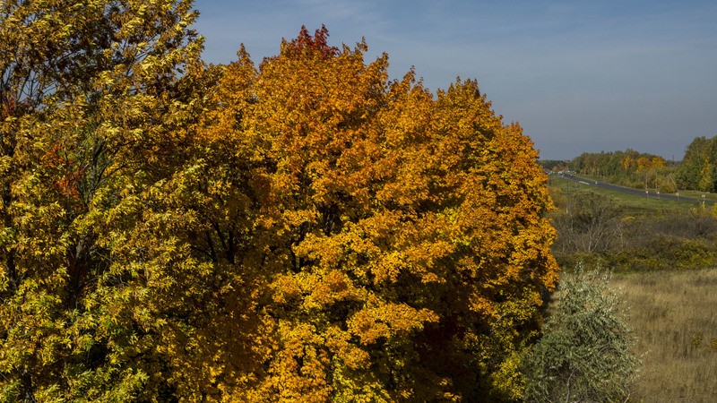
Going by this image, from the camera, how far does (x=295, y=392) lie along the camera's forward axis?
59.3 ft

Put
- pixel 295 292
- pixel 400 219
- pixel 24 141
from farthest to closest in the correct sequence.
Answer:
pixel 400 219, pixel 295 292, pixel 24 141

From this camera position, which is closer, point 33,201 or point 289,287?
point 33,201

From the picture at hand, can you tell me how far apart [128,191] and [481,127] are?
30.2 meters

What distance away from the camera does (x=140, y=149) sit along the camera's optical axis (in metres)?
16.1

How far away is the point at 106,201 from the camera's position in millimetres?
15117

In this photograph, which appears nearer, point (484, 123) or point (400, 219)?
point (400, 219)

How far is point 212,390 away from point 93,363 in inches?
161

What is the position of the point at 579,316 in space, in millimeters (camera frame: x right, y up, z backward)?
(10411, -5427, -27828)

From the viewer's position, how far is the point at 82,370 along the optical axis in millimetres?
15070

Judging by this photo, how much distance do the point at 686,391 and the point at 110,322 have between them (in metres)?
34.0

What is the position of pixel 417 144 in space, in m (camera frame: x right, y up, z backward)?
(2.37, 2.30, -23.83)

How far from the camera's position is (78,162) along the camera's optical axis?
1634 centimetres

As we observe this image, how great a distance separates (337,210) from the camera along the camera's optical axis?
22.5m

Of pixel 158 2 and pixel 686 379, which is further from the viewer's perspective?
pixel 686 379

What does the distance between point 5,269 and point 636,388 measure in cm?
3309

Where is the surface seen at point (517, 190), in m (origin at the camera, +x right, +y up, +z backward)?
(10.46, 0.74, -38.84)

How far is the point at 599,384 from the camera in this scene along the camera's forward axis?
2727 cm

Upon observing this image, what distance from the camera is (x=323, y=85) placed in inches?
864

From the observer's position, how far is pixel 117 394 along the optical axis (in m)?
14.4

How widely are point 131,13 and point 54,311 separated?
26.0 feet

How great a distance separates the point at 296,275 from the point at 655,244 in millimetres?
71984

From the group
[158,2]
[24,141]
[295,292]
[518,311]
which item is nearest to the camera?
[24,141]
